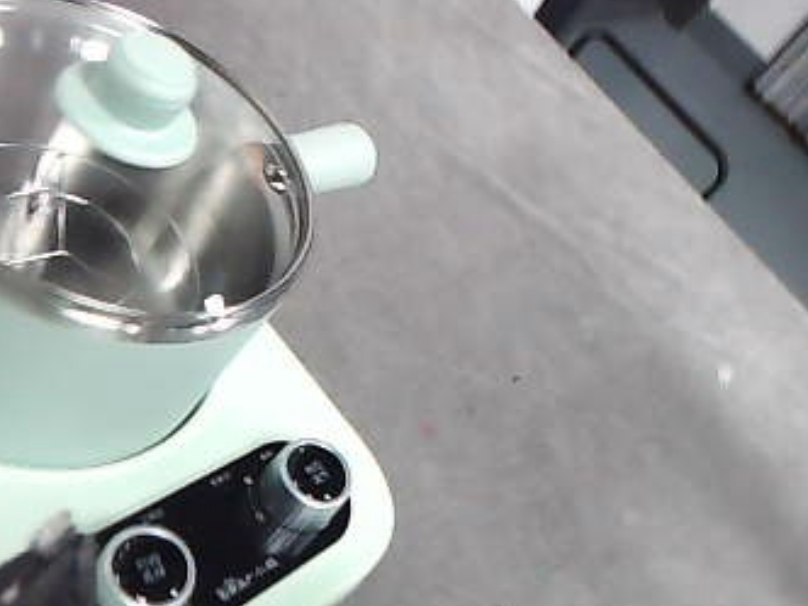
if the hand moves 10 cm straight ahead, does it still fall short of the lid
Yes
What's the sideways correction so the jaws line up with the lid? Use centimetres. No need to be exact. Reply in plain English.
Best guess: 14 cm left.
